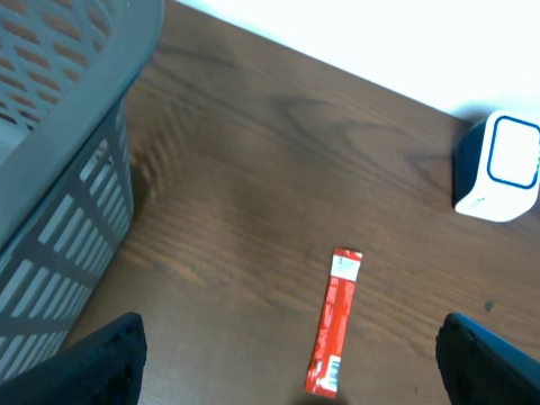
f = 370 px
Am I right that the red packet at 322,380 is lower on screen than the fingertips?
Yes.
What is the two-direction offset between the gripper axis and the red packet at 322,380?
Move 1.3 inches to the right and 10.2 inches down.
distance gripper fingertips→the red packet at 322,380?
Around 12.7 inches to the red packet at 322,380.
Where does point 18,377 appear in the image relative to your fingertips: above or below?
In the image, point 18,377 is below the fingertips.
